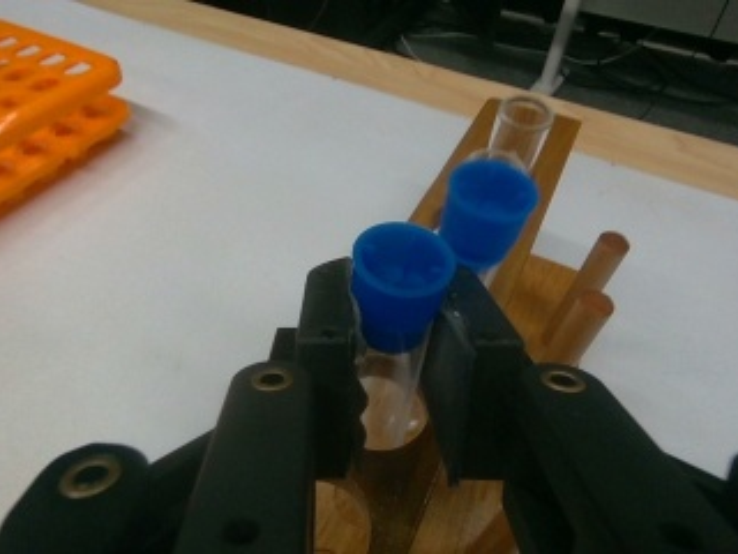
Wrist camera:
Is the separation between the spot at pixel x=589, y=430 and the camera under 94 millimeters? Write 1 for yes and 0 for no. 1
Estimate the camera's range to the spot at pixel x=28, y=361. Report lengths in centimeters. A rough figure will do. 20 centimeters
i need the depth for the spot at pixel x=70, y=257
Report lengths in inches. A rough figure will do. 10 inches
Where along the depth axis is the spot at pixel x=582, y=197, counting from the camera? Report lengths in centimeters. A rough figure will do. 29 centimeters
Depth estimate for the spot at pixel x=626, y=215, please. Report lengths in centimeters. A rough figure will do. 28 centimeters
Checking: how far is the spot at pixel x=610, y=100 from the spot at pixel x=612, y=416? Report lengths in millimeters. 1786 millimeters
